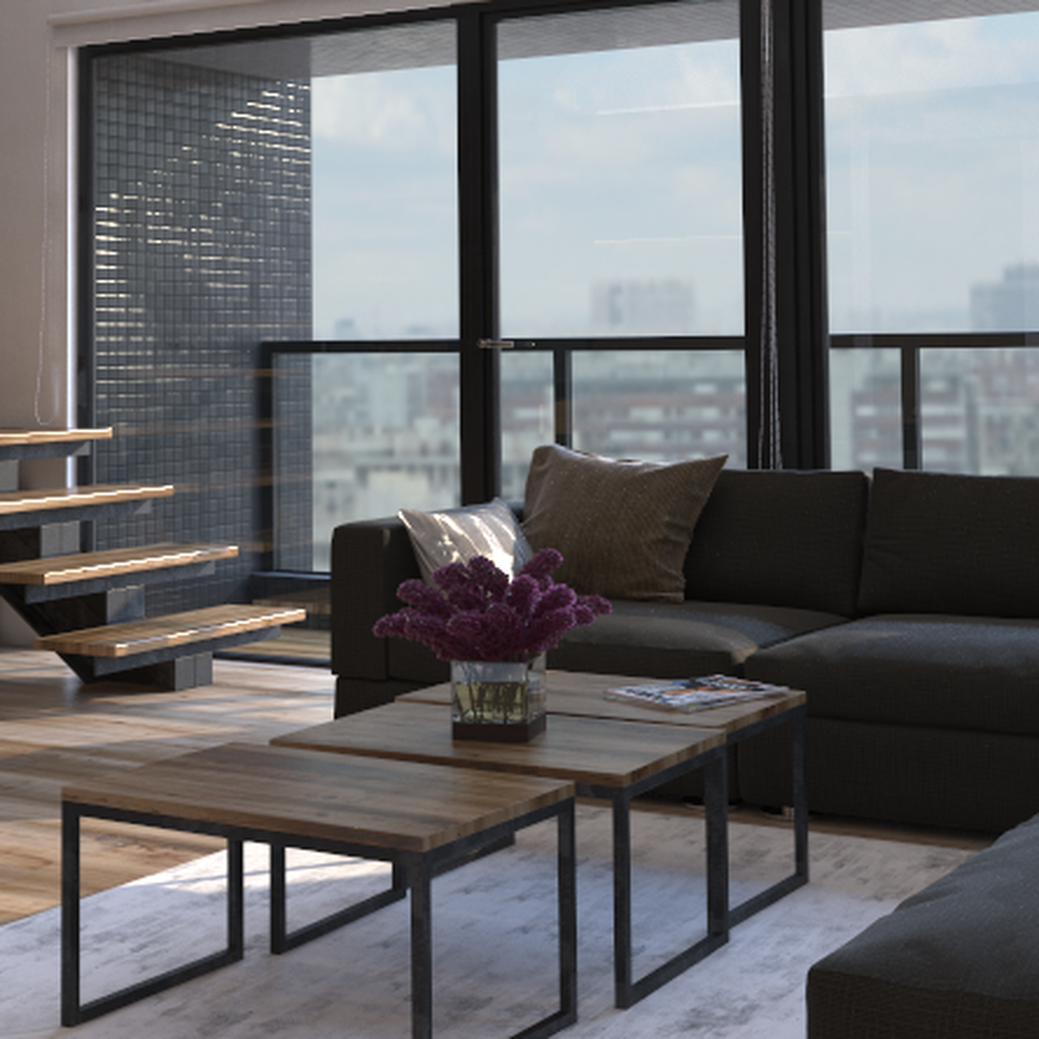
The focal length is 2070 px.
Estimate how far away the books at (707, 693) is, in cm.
380.3
